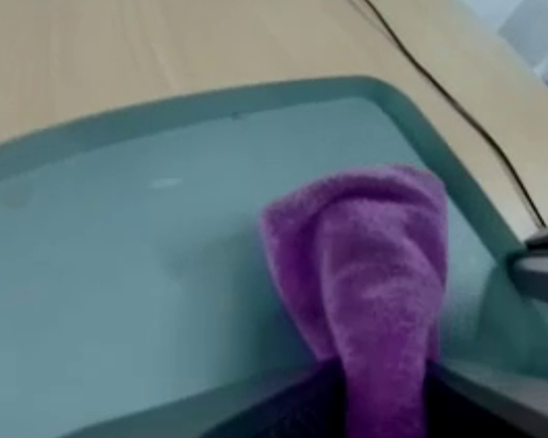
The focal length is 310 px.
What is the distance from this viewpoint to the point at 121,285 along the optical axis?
11.9 centimetres

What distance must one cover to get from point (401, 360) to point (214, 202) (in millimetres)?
101

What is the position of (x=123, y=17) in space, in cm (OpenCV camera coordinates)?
(-10.9, -13.3, 19.1)

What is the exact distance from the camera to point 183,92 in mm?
172

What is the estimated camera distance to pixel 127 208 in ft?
0.437

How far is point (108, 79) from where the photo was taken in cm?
16.4

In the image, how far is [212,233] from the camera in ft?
0.448

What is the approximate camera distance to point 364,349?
8.8 centimetres

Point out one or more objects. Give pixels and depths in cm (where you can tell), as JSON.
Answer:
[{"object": "tray", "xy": [40, 285]}, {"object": "cloth", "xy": [360, 306], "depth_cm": 9.4}]

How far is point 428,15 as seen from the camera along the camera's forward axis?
0.327 m

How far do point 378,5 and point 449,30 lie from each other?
11.5 cm

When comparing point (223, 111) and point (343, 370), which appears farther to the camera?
point (223, 111)

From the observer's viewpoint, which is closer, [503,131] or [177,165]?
[177,165]

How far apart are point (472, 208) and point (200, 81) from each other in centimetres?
18.6

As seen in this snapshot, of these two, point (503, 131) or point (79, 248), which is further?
point (503, 131)

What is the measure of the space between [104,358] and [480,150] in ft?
0.919

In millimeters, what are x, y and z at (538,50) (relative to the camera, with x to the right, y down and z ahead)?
(1051, -714, 883)

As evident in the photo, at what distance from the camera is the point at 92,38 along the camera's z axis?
0.176m
